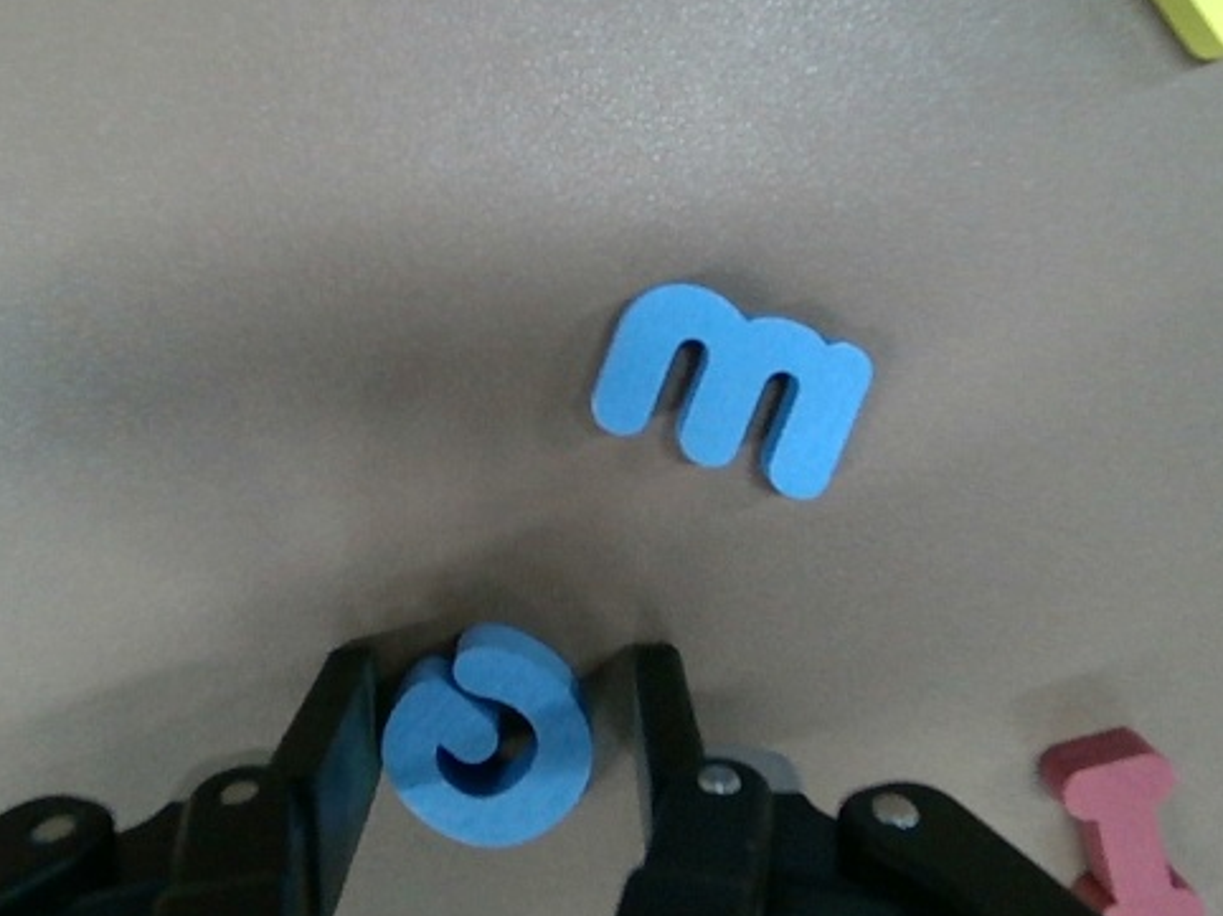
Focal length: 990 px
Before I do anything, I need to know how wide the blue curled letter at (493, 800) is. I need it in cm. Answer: Close to 3.3 cm.
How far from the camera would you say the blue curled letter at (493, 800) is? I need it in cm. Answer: The camera is 14.9 cm from the blue curled letter at (493, 800).
